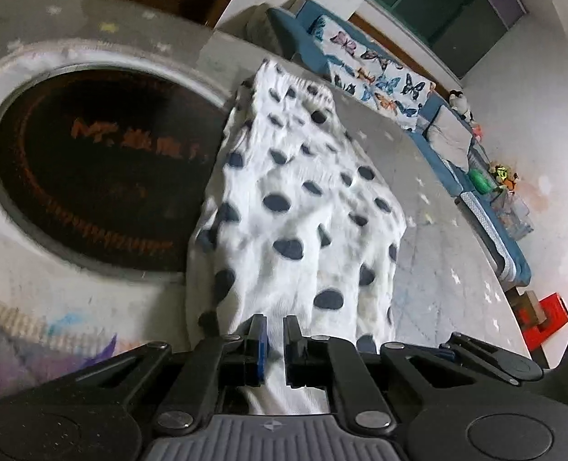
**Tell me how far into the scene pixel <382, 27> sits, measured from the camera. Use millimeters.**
2523 mm.

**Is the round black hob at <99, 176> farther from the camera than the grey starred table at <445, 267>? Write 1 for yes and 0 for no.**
0

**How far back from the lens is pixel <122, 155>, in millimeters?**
215 mm.

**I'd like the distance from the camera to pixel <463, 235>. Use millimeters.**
543 mm.

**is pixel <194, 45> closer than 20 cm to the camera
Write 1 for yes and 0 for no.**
0

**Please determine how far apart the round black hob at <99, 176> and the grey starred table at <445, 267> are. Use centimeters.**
40.0 cm.

